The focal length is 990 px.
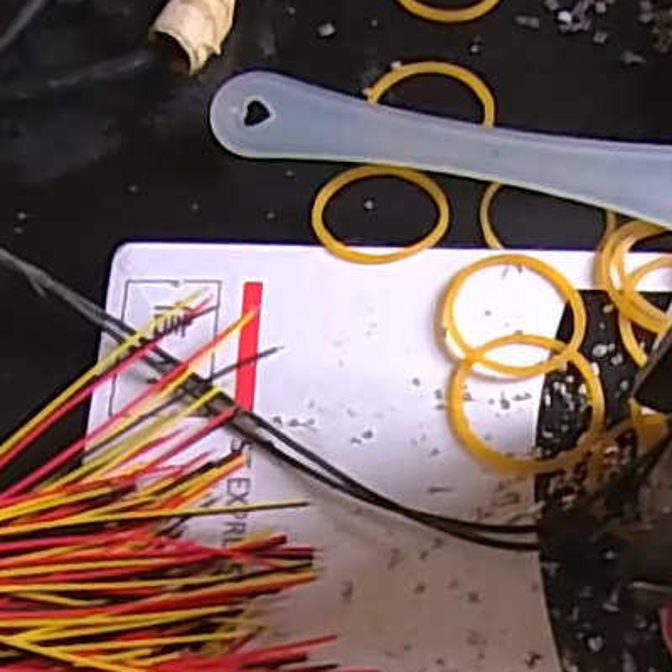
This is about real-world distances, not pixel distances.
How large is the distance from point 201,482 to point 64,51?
123 mm

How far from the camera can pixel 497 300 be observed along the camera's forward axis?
20.9cm

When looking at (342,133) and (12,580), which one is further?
(342,133)

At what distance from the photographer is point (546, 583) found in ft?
0.60

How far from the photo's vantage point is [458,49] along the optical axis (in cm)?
24.7

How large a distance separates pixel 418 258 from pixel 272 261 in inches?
1.26

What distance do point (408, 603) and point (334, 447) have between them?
0.03m

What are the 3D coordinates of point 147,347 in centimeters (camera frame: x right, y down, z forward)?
(-3.8, 0.2, 20.5)

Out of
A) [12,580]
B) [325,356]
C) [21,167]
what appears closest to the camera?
[12,580]

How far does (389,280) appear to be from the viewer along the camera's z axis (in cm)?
21.3

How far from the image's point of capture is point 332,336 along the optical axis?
208mm

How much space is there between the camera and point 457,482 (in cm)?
19.3

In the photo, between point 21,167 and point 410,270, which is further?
point 21,167

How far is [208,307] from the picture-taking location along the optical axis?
21.1 cm

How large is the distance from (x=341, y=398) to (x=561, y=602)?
0.193 ft

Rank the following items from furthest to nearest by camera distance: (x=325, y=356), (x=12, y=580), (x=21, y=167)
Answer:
(x=21, y=167), (x=325, y=356), (x=12, y=580)

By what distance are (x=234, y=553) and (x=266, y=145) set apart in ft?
0.30

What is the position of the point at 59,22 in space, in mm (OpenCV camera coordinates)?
(-70, -80, 257)

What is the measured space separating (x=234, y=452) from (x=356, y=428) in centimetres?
2.5

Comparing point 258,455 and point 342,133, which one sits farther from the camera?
point 342,133

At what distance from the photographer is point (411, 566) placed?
0.617 ft

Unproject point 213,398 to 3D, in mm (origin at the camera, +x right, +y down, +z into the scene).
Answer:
(-25, 13, 203)

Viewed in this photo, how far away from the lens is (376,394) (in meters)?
0.20
